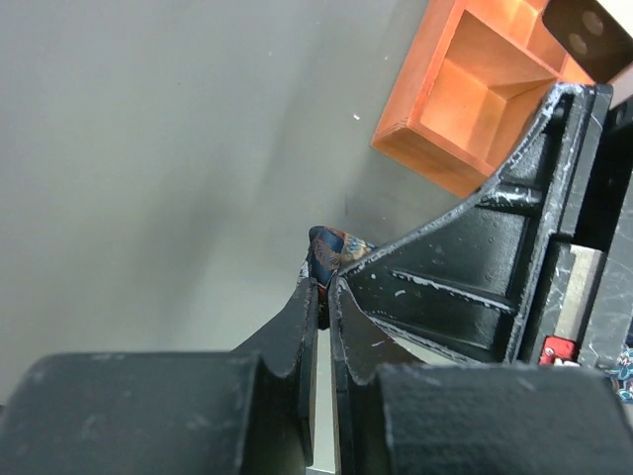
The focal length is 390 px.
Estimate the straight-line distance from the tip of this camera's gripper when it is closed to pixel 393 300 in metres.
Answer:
0.028

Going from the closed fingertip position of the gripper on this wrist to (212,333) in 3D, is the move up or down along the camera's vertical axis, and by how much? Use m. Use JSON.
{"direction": "down", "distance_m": 0.038}

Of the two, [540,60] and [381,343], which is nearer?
[381,343]

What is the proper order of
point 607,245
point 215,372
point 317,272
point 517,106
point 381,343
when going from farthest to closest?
point 517,106
point 317,272
point 607,245
point 381,343
point 215,372

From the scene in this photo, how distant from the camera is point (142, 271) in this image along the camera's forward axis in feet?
0.714

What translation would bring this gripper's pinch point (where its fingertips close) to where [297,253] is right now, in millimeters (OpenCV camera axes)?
(-16, -9, 96)

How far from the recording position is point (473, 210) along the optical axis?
139 mm

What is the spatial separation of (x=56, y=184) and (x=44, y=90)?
0.051 m

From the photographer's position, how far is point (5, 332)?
0.197 meters

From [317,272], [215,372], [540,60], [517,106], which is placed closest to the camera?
[215,372]

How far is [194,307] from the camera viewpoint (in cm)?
22.6

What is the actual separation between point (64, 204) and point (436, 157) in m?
0.215

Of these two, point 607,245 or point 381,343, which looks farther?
point 607,245

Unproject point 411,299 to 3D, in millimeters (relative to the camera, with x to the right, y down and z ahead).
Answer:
(35, 24, 150)

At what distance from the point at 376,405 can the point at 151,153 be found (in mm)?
223

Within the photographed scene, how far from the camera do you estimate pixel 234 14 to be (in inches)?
9.33

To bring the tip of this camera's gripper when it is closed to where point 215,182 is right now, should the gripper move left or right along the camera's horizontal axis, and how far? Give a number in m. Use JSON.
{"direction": "left", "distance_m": 0.065}

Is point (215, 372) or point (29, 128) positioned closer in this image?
point (215, 372)

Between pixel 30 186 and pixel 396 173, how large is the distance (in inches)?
8.55

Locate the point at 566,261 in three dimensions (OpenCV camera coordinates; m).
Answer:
(0.073, 0.007, 0.114)

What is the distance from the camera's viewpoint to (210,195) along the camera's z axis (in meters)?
0.230

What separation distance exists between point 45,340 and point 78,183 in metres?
0.085

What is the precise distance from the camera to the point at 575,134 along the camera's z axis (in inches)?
4.67

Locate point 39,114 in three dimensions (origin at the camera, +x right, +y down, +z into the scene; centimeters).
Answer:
(-15.1, -6.6, 20.4)

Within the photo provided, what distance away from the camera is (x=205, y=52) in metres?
0.231

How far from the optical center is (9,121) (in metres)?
0.200

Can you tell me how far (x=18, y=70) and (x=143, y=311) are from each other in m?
0.143
